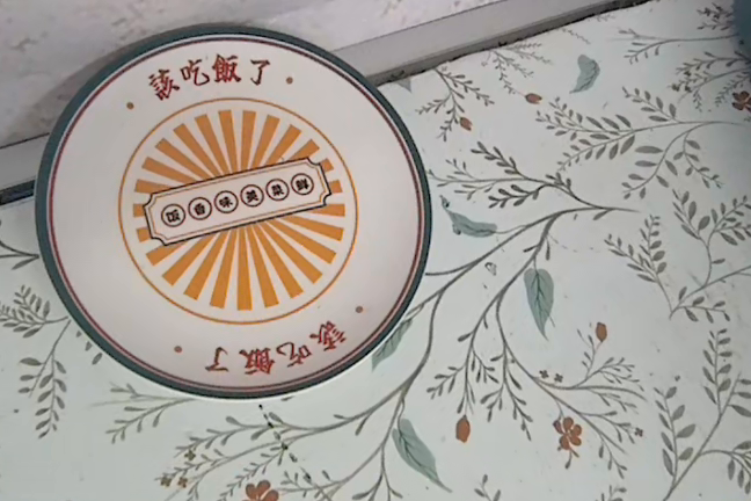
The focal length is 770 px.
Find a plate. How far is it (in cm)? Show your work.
Position in the image: (234, 203)
Endpoints: (36, 212), (429, 212)
Span in the image = 429 - 36 = 393 px
Actual span: about 17.8 cm
Depth = focal length * actual span / span in the image = 770 * 17.8 / 393 = 34.9 cm
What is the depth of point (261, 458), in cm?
32.3
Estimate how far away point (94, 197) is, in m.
0.357
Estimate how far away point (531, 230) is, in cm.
38.6
